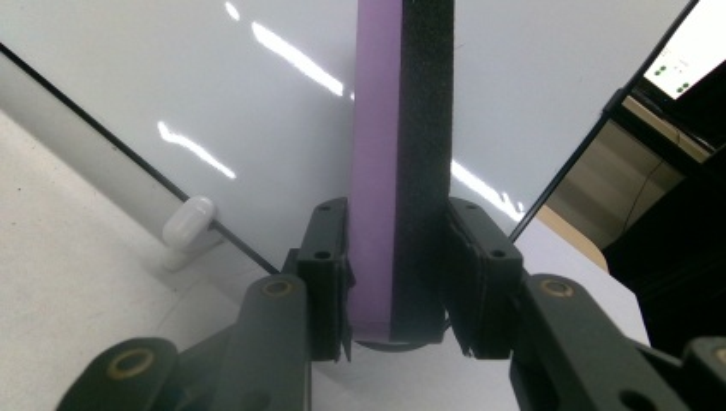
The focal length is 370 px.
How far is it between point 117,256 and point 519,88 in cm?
17.4

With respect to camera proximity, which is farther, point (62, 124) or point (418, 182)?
point (62, 124)

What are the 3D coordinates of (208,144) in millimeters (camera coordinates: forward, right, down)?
(146, -60, -24)

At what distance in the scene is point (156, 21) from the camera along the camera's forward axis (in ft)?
0.489

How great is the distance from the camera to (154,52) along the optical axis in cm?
14.8

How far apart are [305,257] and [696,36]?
1.529 meters

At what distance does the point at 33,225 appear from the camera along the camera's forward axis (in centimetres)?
13.9

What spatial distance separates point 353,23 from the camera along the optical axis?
149 millimetres

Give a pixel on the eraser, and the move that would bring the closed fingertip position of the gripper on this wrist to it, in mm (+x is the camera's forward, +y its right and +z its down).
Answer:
(399, 161), offset (-19, 1, -19)

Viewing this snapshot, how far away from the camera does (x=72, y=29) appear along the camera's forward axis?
14.9 centimetres

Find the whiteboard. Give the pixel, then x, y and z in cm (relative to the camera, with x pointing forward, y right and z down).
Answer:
[514,103], at (14.9, 6.2, -4.1)

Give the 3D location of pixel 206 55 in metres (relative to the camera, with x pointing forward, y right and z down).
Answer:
(0.148, -0.062, -0.060)

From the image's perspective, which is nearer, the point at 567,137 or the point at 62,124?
the point at 567,137

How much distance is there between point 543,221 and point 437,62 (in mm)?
354

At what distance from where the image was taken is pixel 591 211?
134.9 cm

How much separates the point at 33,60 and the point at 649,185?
154.3 cm

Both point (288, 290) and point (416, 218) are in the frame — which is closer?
point (288, 290)

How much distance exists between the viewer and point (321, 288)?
0.074 meters

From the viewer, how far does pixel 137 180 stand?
17.3 cm
